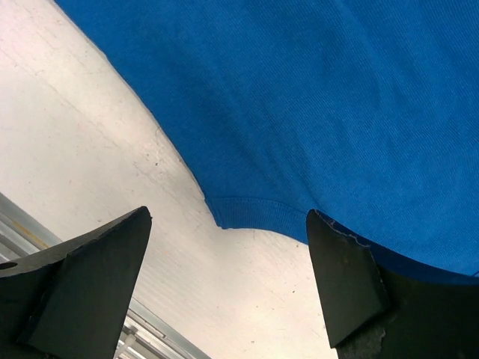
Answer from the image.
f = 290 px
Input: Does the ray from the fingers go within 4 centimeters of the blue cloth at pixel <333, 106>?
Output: Nope.
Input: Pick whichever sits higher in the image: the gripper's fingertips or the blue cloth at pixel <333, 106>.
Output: The blue cloth at pixel <333, 106>.
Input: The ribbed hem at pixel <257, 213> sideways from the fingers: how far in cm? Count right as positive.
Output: +1.9
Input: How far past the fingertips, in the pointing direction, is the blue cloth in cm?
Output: 8.9
